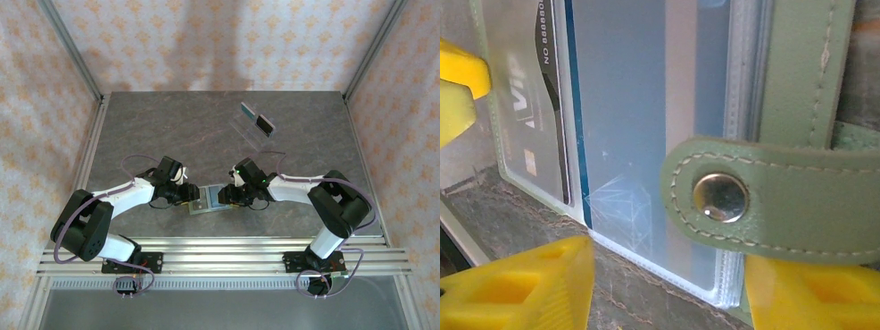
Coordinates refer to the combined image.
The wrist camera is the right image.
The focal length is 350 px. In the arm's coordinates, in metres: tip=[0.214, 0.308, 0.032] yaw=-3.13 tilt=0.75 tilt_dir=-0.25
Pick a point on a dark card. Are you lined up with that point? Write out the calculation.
Dark card: pixel (528, 107)
Where the gripper would land, going straight down: (683, 243)
Error right in the image: about -0.080 m
Error up in the image: about 0.027 m
Image right, in the arm's axes = (cos(yaw), sin(yaw)) = (cos(-3.13), sin(-3.13)) = (-1.000, -0.012)
Image up, in the arm's axes = (-sin(yaw), cos(yaw)) = (0.012, -1.000)
Move = error right * image right + error up * image up = -0.080 * (-1.000, -0.012) + 0.027 * (0.012, -1.000) = (0.080, -0.026) m
Target = tip + move = (0.214, 0.308) + (0.080, -0.026) = (0.294, 0.282) m
Distance to move = sqrt(0.080^2 + (-0.026)^2) = 0.084 m
Lined up (within 0.02 m)? 0.084 >= 0.02, so no
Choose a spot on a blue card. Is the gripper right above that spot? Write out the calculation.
Blue card: pixel (649, 80)
Where the gripper would land, going straight down: (683, 243)
Error right in the image: about -0.009 m
Error up in the image: about 0.045 m
Image right, in the arm's axes = (cos(yaw), sin(yaw)) = (cos(-3.13), sin(-3.13)) = (-1.000, -0.012)
Image up, in the arm's axes = (-sin(yaw), cos(yaw)) = (0.012, -1.000)
Move = error right * image right + error up * image up = -0.009 * (-1.000, -0.012) + 0.045 * (0.012, -1.000) = (0.010, -0.045) m
Target = tip + move = (0.214, 0.308) + (0.010, -0.045) = (0.224, 0.263) m
Distance to move = sqrt(0.010^2 + (-0.045)^2) = 0.046 m
Lined up (within 0.02 m)? 0.046 >= 0.02, so no
